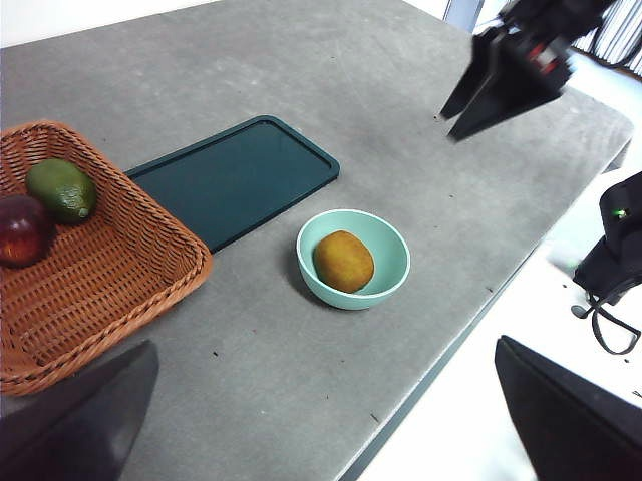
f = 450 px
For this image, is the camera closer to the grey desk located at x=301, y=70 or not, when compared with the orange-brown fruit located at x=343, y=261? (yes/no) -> No
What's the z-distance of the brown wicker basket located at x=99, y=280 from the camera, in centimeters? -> 45.1 cm
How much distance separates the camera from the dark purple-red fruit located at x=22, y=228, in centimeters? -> 41.5 cm
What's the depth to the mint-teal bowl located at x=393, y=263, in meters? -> 0.499 m
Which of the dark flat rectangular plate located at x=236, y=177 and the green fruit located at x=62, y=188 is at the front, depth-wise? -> The green fruit
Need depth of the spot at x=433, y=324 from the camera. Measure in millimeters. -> 493 mm
